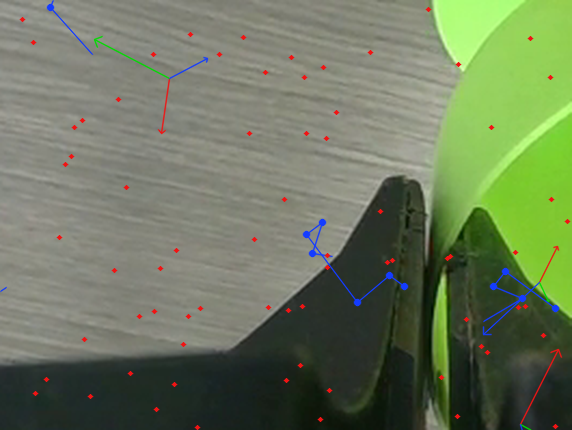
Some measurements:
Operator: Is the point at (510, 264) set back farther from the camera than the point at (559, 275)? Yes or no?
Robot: No
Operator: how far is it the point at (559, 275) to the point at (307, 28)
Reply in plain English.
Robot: Best guess: 6.1 inches.
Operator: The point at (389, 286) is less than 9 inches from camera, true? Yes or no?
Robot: Yes
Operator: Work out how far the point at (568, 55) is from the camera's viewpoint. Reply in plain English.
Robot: Maybe 4.7 inches.
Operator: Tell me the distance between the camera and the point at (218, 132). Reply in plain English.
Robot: 12.7 inches.
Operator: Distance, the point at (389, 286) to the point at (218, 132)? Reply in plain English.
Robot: Looks like 8.9 inches.
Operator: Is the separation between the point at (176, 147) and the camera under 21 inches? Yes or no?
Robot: Yes
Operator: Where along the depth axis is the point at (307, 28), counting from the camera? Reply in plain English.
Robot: Around 11.9 inches.
